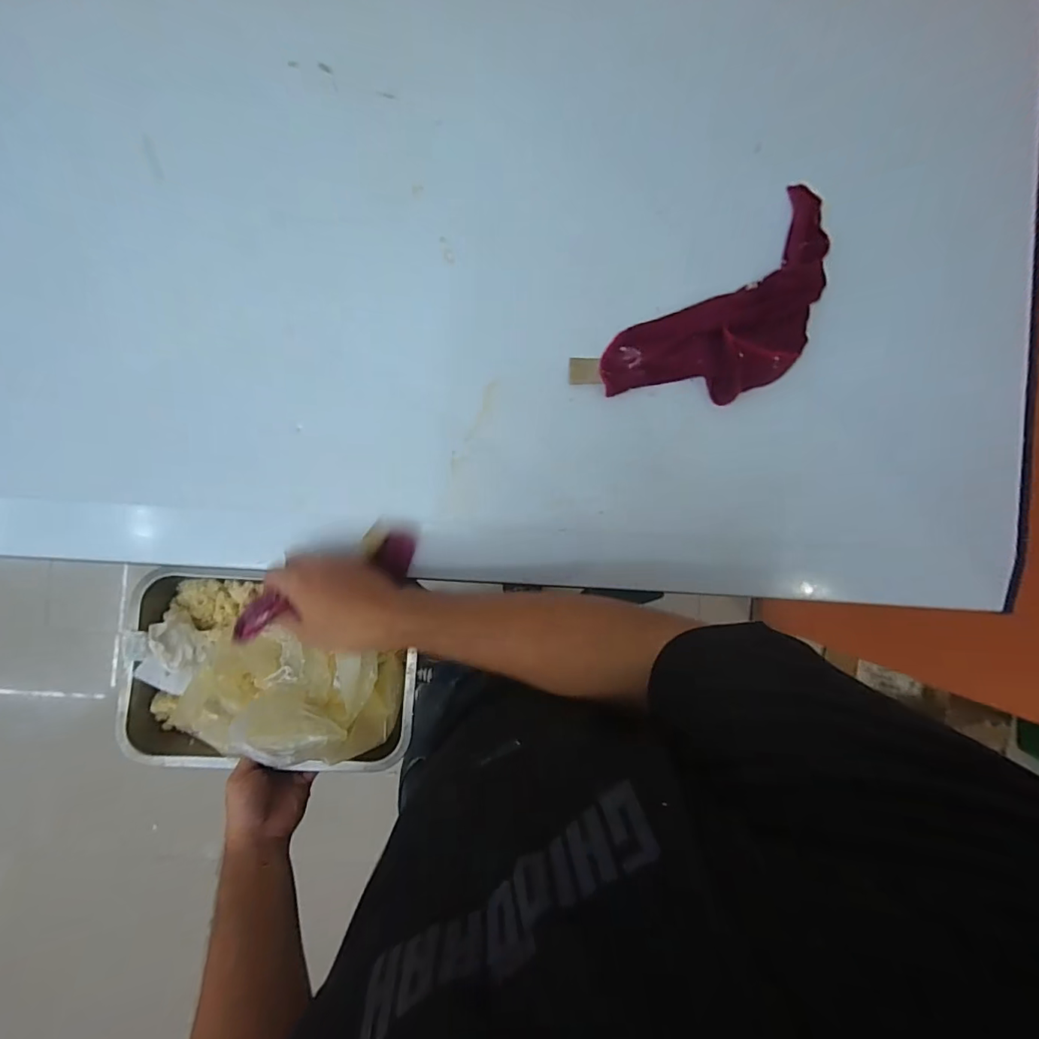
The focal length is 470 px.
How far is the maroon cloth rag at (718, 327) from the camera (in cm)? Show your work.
Opposite edges: (604, 394), (821, 207)
True size ≈ 28.5 cm
Size in pixels = √((821 − 604)² + (394 − 207)²) = 286 px
Distance from the camera = focal length × true size ÷ size in pixels = 470 × 28.5 ÷ 286 = 46.8 cm
